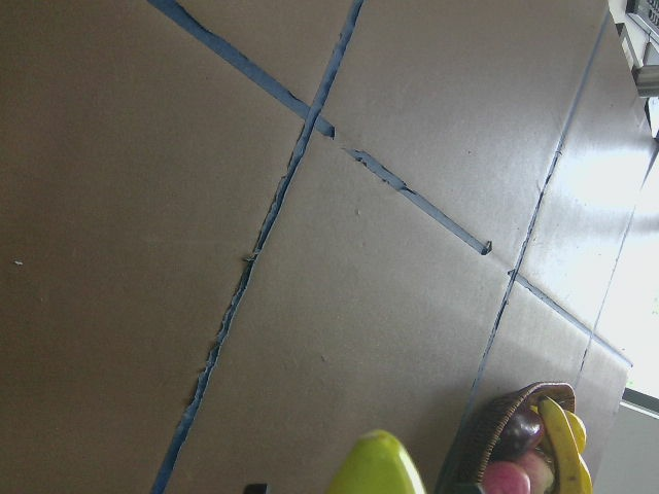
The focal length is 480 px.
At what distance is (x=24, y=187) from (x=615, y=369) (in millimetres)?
1185

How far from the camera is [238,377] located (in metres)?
0.342

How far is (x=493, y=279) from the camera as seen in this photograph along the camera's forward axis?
579 millimetres

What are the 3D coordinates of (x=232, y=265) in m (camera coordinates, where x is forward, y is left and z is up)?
(0.319, 0.065, -0.010)

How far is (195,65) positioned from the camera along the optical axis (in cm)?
27.5

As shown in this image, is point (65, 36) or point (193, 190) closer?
point (65, 36)

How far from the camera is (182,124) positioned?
277mm

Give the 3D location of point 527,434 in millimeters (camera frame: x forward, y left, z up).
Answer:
(597, -247, -231)

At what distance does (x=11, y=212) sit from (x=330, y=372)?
26.5cm

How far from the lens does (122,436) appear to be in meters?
0.289

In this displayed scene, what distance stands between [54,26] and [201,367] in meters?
0.212

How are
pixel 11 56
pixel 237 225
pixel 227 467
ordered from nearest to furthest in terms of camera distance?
pixel 11 56
pixel 237 225
pixel 227 467

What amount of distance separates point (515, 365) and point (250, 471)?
44.3 centimetres

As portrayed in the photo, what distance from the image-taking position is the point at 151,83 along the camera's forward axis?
26.1 centimetres

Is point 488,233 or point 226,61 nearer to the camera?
point 226,61

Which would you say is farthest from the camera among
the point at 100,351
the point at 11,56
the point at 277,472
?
the point at 277,472

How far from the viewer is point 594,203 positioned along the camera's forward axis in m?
0.767

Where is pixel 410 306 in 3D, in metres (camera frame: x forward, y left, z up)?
(0.470, -0.079, -0.055)

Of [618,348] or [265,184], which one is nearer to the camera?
[265,184]

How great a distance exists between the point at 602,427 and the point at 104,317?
3.832 ft

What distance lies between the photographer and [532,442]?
605mm

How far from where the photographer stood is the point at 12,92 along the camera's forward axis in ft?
0.718
